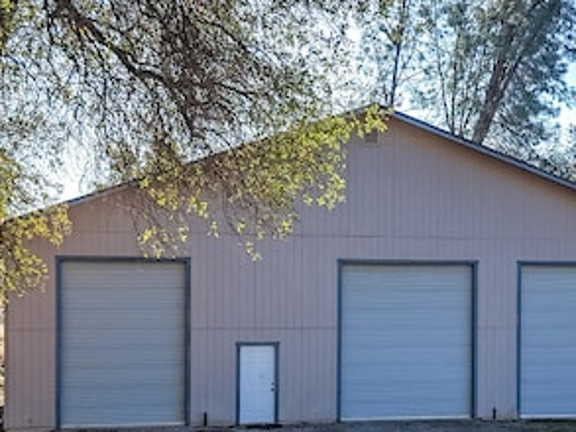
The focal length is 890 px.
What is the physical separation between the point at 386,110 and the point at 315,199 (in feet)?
18.1

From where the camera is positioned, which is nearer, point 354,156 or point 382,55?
point 382,55

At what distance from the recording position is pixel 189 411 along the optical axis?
14.4 m

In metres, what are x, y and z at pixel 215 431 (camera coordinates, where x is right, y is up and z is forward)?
(-1.10, -3.31, 14.02)

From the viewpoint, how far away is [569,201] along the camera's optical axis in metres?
15.2

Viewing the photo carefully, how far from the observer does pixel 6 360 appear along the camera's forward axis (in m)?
13.9

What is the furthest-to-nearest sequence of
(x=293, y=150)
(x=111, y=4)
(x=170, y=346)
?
(x=170, y=346) → (x=293, y=150) → (x=111, y=4)

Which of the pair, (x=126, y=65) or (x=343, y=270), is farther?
(x=343, y=270)

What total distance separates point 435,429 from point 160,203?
7.74m

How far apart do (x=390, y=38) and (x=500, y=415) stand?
31.9ft

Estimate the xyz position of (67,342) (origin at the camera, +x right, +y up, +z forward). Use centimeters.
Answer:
(-337, -195, 1421)

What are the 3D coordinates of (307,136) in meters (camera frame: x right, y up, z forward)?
(0.16, 0.65, 7.26)

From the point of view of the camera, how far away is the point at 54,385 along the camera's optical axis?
1406 cm

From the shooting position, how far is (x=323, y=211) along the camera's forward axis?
1468 centimetres

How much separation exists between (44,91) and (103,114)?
0.61 m

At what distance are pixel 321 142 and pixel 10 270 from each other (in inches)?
200

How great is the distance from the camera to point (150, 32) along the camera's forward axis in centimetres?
648

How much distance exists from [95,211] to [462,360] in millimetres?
6526

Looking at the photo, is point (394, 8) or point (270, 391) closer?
point (394, 8)

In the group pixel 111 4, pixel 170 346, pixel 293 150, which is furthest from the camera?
pixel 170 346

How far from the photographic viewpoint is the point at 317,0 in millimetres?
6303

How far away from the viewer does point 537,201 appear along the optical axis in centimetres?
1520

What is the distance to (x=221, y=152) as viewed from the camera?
24.7 feet
